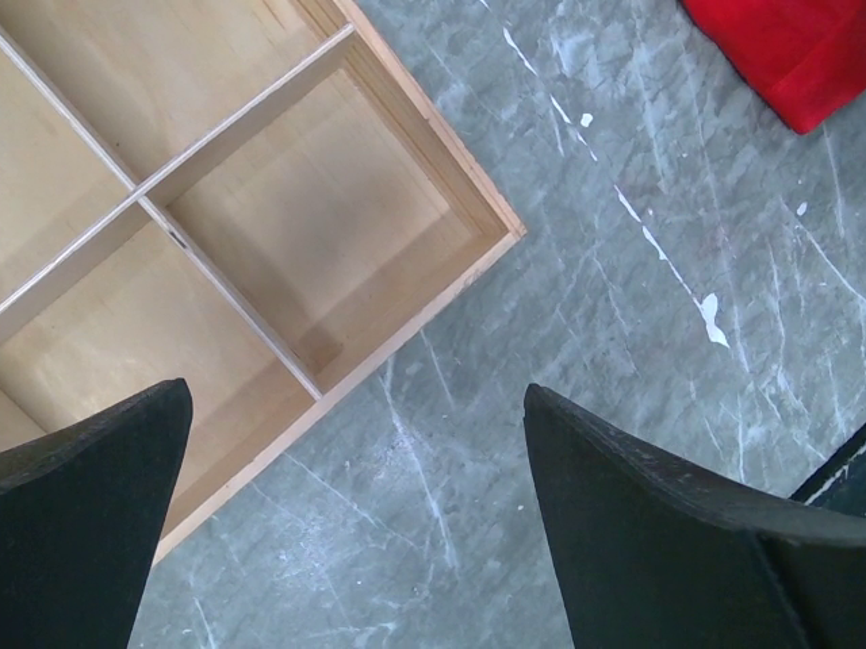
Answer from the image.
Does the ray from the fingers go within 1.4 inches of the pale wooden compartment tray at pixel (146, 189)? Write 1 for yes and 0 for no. 0
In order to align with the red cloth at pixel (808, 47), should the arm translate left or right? right
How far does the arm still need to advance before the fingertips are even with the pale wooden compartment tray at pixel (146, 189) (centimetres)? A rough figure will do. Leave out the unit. 10
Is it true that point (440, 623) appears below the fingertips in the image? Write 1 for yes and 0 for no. 1
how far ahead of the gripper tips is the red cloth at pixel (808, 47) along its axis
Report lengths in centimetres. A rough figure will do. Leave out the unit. 22
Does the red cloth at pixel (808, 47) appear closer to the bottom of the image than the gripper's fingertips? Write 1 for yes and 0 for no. 0
